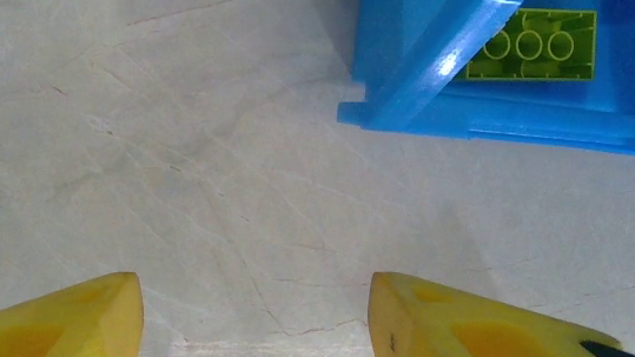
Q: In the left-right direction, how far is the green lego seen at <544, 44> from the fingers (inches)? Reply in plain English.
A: The horizontal offset in the image from the tool tip to the green lego seen at <544, 44> is 5.1 in to the right.
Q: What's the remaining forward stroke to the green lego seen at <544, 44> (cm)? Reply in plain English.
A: The green lego seen at <544, 44> lies ahead of the gripper tips, along the gripper axis, by 13.0 cm.
